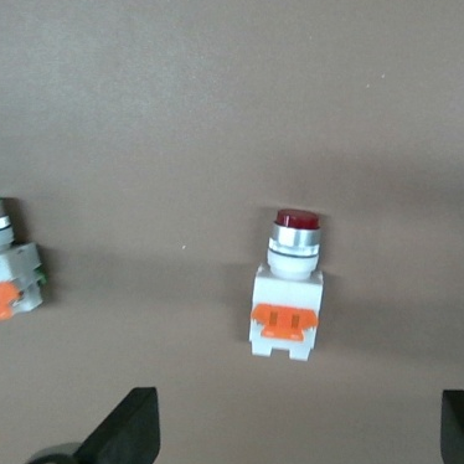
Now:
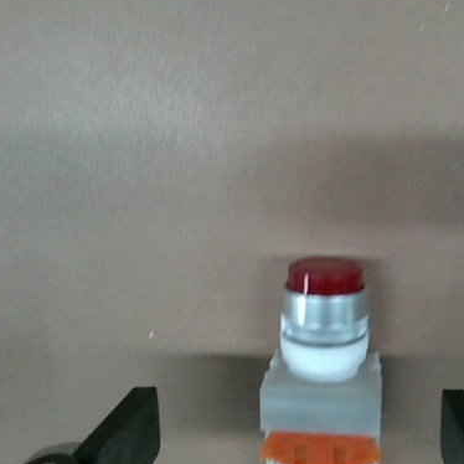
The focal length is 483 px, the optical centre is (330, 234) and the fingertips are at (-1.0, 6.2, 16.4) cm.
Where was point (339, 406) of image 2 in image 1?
[298, 292]
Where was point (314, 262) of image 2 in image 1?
[291, 211]
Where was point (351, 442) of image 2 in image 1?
[302, 312]
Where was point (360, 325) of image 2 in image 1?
[315, 248]
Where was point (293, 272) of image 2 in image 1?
[280, 214]
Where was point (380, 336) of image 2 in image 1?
[324, 261]
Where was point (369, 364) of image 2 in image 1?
[316, 273]
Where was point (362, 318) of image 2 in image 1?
[316, 244]
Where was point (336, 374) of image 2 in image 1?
[298, 274]
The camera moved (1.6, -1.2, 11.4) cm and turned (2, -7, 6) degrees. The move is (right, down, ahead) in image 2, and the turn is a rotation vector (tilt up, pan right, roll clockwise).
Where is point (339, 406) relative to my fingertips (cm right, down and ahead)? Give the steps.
In image 1: (298, 292)
Lens distortion: small
Without the rotation = (298, 292) rotated by (-2, 7, -6) degrees = (364, 309)
Shift in y = 309 - 406 = -97 px
Pixels from centre = 309 - 234 = 75 px
Depth = (focal length · move down - pixels from centre · move ahead) / shift = (483 · (-1.2) - 75 · 11.4) / (-97) = (-579.6 - 855) / (-97) = -1434.6 / (-97) = 14.8 cm
Right of the camera = (x - centre x) · depth / focal length = (339 - 330) · 14.8 / 483 = 0.3 cm
Down from the camera = (y - centre y) · depth / focal length = (406 - 234) · 14.8 / 483 = 5.3 cm
Offset = (right, down, depth) - fingertips = (0.3, 5.3, 14.8) - (-1.0, 6.2, 16.4) = (1.3, -0.9, -1.6) cm
If I closed now, would that point be between the fingertips? maybe
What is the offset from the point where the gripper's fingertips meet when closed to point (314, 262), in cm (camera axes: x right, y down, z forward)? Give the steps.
In image 1: (291, 211)
Lens distortion: small
Without the rotation = (291, 211) rotated by (-2, 7, -6) degrees = (349, 229)
Shift in x = 349 - 314 = 35 px
Pixels from centre = 349 - 330 = 19 px
Depth = (focal length · move right - pixels from centre · move ahead) / shift = (483 · 1.6 - 19 · 11.4) / 35 = (772.8 - 216.6) / 35 = 556.2 / 35 = 15.9 cm
Right of the camera = (x - centre x) · depth / focal length = (314 - 330) · 15.9 / 483 = -0.5 cm
Down from the camera = (y - centre y) · depth / focal length = (262 - 234) · 15.9 / 483 = 0.9 cm
Offset = (right, down, depth) - fingertips = (-0.5, 0.9, 15.9) - (-1.0, 6.2, 16.4) = (0.5, -5.3, -0.5) cm
If I closed now, would that point be between the fingertips? no
